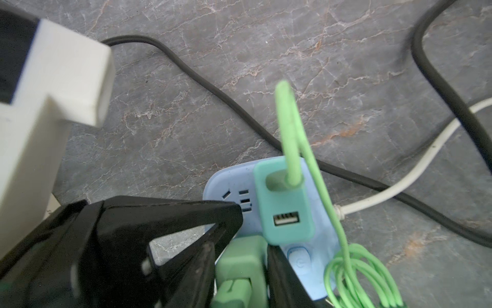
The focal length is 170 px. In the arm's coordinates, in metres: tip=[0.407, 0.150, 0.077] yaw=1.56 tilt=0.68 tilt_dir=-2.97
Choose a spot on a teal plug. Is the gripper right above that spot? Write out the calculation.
Teal plug: at (287, 223)
Where the gripper would land: (241, 251)
Error right in the picture: about 0.025 m
Error up in the picture: about 0.015 m
Picture right, in the arm's axes = (cos(yaw), sin(yaw)) = (cos(1.56), sin(1.56)) = (0.011, 1.000)
Picture up, in the arm's axes = (-sin(yaw), cos(yaw)) = (-1.000, 0.011)
Move = error right * picture right + error up * picture up = 0.025 * (0.011, 1.000) + 0.015 * (-1.000, 0.011) = (-0.015, 0.025) m
Goal = tip + move = (0.407, 0.150) + (-0.015, 0.025) = (0.392, 0.175) m
Distance to move = sqrt((-0.015)^2 + 0.025^2) = 0.029 m
Lined up (within 0.02 m)? 0.029 >= 0.02, so no
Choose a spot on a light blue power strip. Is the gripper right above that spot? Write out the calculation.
Light blue power strip: at (229, 185)
Where the gripper would land: (241, 251)
Error right in the picture: about -0.015 m
Error up in the picture: about 0.035 m
Picture right, in the arm's axes = (cos(yaw), sin(yaw)) = (cos(1.56), sin(1.56)) = (0.011, 1.000)
Picture up, in the arm's axes = (-sin(yaw), cos(yaw)) = (-1.000, 0.011)
Move = error right * picture right + error up * picture up = -0.015 * (0.011, 1.000) + 0.035 * (-1.000, 0.011) = (-0.035, -0.015) m
Goal = tip + move = (0.407, 0.150) + (-0.035, -0.015) = (0.372, 0.135) m
Distance to move = sqrt((-0.035)^2 + (-0.015)^2) = 0.038 m
Lined up (within 0.02 m)? 0.038 >= 0.02, so no
